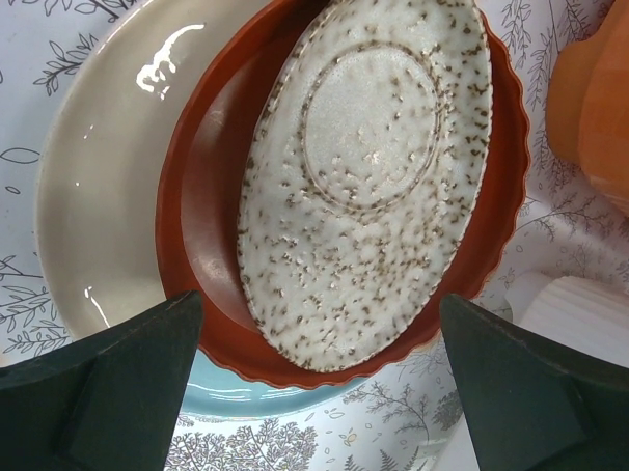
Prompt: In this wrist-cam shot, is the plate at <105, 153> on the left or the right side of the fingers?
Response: left

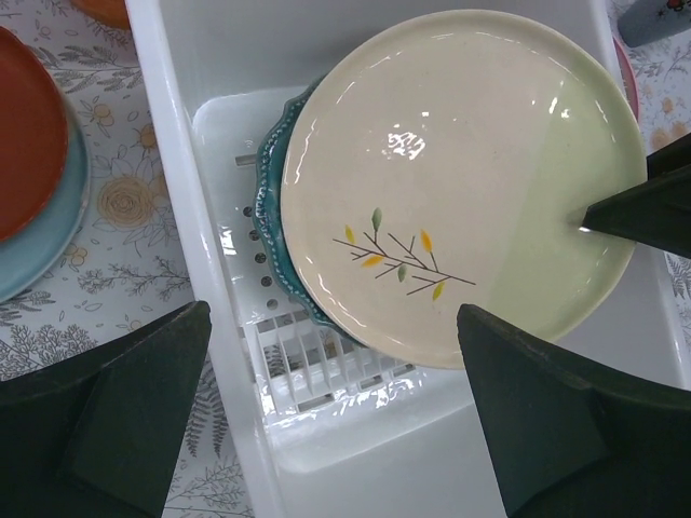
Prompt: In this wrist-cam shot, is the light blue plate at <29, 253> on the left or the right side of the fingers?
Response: left

